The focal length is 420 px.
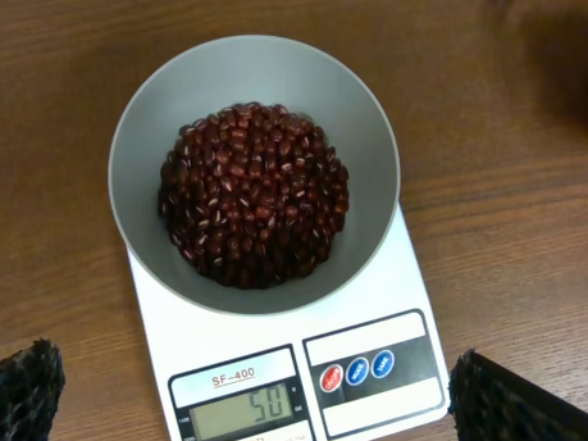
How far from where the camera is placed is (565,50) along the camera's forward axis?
29.7 cm

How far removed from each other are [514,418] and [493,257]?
204 millimetres

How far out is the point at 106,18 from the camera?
0.884ft

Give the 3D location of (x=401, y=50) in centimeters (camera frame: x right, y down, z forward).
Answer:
(7.2, -11.4, 28.5)

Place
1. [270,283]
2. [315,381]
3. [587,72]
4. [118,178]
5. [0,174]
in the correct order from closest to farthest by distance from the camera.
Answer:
[118,178] → [270,283] → [315,381] → [0,174] → [587,72]

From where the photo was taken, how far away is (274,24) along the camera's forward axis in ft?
0.917

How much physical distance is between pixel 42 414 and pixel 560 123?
0.324 meters

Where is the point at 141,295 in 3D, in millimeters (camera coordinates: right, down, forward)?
(-81, 40, 215)

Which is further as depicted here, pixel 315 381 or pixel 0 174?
pixel 0 174

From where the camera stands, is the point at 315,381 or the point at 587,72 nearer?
the point at 315,381

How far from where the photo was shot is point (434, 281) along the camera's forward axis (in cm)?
25.9

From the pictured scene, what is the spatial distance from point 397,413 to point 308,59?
0.616ft

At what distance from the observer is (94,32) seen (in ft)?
0.875

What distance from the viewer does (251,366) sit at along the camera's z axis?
0.719 ft

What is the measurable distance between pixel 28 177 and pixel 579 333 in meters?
0.351

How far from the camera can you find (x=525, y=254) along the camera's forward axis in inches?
10.56

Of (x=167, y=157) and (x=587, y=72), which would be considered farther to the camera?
(x=587, y=72)

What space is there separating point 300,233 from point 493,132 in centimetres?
16.0

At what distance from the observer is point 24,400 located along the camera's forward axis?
81mm

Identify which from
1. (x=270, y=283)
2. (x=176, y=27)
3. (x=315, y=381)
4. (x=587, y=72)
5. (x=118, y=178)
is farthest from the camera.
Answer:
(x=587, y=72)

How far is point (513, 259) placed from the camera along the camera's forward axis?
0.267 metres

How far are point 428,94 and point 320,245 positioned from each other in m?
0.142

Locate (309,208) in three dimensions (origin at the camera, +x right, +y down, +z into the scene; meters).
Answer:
(0.007, -0.006, 0.208)
